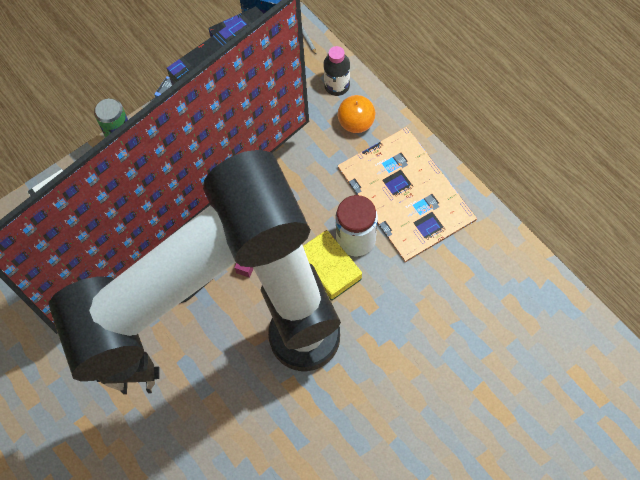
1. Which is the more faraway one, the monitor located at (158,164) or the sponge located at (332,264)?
The sponge.
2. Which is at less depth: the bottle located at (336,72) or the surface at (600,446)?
The surface at (600,446).
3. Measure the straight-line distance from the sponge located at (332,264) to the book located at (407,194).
0.21 metres.
